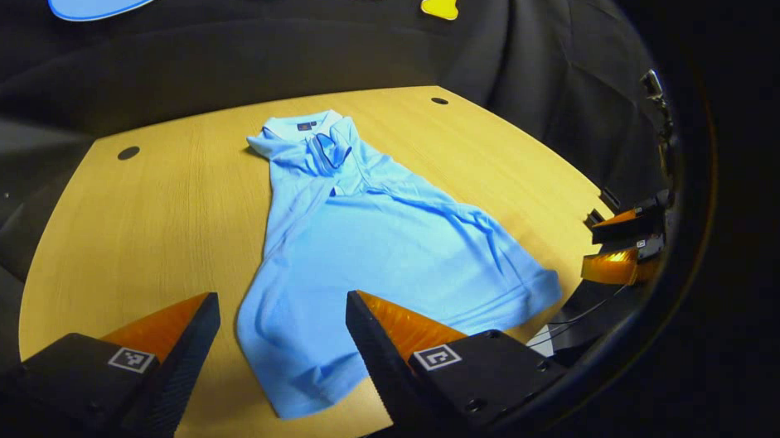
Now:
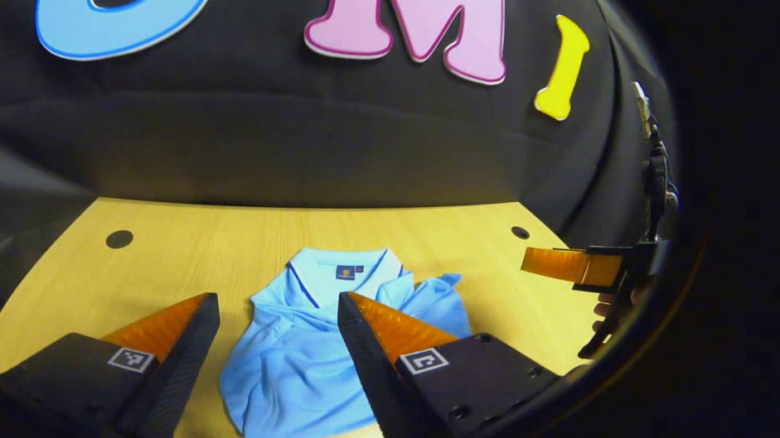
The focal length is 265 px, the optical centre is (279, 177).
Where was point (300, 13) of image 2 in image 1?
out of view
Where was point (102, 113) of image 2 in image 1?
[109, 55]
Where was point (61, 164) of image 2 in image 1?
[70, 110]
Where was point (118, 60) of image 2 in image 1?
[123, 15]
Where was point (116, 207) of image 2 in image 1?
[115, 139]
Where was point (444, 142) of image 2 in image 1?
[352, 39]
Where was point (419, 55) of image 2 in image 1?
out of view
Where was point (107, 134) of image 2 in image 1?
[113, 71]
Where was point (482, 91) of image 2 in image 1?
[373, 2]
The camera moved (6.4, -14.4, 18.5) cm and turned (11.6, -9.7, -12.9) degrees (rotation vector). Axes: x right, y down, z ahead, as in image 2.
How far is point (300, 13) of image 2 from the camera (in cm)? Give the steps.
Same point in image 1: out of view, so can't triangulate
Depth ≈ 26.7 cm
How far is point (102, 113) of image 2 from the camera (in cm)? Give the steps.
Same point in image 1: (109, 55)
Lens distortion: too large to triangulate
Depth ≈ 33.6 cm
